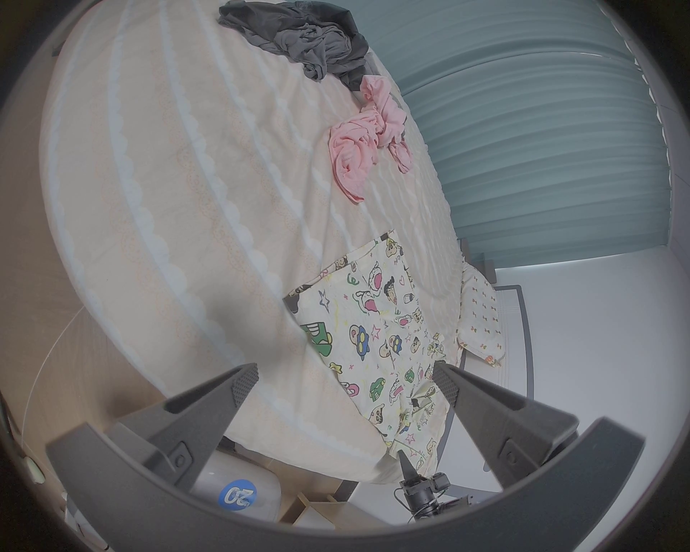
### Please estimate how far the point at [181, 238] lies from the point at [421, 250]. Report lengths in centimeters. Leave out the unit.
55.9

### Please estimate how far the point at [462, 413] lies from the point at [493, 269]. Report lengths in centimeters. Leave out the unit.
191.4

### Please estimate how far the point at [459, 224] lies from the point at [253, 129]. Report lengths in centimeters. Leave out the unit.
170.7

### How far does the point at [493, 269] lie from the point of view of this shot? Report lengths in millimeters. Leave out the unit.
1431

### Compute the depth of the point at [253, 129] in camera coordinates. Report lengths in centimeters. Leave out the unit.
18.3

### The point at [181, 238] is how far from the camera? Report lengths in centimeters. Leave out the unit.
12.9

